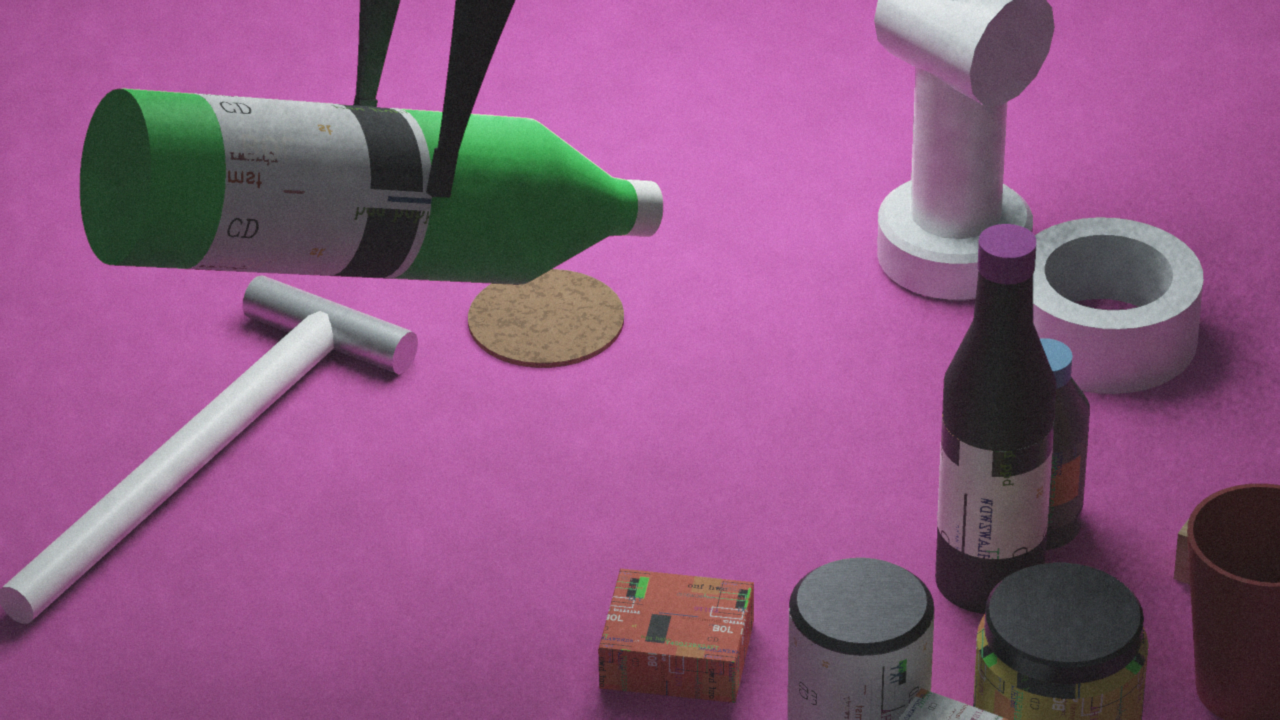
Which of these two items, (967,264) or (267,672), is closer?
(267,672)

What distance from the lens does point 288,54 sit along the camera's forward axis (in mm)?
2580

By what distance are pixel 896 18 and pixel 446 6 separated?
0.453 metres

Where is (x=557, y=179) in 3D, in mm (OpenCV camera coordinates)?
(-43, -93, 2002)

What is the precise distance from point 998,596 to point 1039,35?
0.430m

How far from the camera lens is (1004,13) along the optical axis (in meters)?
2.236

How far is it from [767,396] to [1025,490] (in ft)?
0.816

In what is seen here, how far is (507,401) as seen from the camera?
2.279m

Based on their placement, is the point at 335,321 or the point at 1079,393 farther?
the point at 335,321

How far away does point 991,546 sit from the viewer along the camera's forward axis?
82.43 inches

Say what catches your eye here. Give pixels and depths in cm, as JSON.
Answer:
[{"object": "bottle", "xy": [995, 430], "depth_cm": 204.5}]

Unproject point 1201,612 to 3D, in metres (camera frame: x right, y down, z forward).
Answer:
(0.293, 0.132, 2.018)

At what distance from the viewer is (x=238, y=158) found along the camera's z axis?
1908 millimetres

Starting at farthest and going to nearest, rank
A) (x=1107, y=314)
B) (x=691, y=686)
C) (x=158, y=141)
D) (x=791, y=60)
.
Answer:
(x=791, y=60), (x=1107, y=314), (x=691, y=686), (x=158, y=141)

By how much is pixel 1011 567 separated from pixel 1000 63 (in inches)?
12.74

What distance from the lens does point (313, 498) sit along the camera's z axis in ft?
7.253

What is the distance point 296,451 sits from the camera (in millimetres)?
2245

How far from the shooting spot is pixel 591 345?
2315 millimetres
